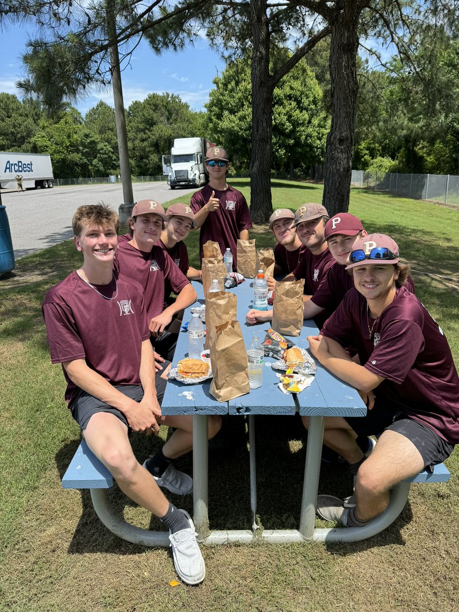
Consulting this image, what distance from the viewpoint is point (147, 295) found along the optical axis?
10.4 ft

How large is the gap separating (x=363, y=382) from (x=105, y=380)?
139cm

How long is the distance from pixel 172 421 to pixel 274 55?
1183 cm

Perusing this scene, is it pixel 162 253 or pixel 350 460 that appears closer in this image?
pixel 350 460

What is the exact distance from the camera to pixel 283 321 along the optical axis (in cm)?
278

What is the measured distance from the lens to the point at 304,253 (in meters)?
3.64

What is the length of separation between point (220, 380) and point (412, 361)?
3.09 ft

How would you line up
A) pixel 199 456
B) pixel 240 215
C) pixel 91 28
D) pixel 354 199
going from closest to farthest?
pixel 199 456, pixel 240 215, pixel 91 28, pixel 354 199

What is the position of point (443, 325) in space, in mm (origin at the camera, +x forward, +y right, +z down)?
(5180, 2659, 238)

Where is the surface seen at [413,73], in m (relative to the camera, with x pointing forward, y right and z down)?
(9.19, 4.06, -5.12)

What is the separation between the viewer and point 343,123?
7094 mm

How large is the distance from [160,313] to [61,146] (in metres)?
58.1

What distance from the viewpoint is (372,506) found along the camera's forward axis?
2176 millimetres

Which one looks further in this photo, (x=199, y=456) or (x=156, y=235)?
(x=156, y=235)

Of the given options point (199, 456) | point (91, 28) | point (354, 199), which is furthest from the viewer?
point (354, 199)

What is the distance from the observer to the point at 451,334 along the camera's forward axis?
4.87 meters

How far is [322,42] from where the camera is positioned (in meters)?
29.2

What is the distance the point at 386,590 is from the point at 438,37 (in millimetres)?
9505

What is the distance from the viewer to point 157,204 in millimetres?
3242

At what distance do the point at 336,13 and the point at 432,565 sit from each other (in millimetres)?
7498

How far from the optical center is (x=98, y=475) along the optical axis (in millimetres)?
1997

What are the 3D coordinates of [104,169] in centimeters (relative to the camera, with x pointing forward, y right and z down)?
(5756, -1723, -1885)

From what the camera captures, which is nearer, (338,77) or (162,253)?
(162,253)
